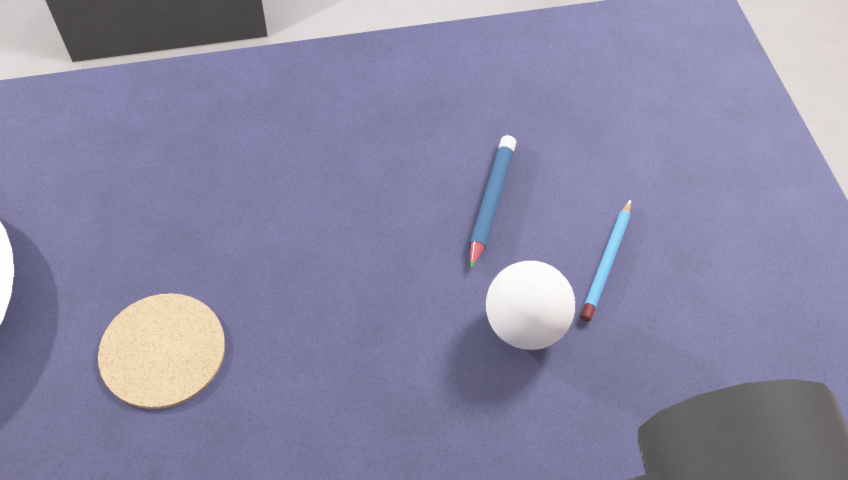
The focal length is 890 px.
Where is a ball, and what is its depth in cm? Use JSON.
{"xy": [530, 305], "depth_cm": 63.8}
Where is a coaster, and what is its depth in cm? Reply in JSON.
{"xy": [161, 351], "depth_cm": 67.5}
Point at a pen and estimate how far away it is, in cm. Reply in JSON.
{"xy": [606, 264], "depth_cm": 72.1}
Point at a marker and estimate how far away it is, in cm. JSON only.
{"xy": [491, 197], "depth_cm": 74.7}
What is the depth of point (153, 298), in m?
0.698
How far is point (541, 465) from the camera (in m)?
0.641
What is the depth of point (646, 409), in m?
0.666
